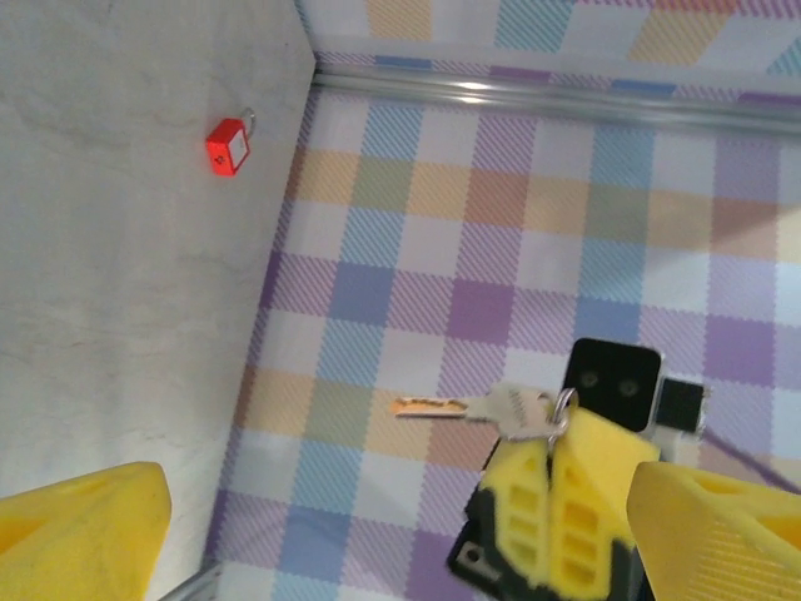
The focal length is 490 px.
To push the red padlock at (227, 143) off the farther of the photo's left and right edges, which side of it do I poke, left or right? Left.
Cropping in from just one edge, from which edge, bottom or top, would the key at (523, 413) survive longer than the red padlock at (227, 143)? Top.
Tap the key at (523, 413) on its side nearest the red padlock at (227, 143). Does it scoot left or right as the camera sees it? Right.
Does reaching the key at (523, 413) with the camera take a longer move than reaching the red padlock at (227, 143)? No.
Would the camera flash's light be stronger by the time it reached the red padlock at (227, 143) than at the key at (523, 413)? No.
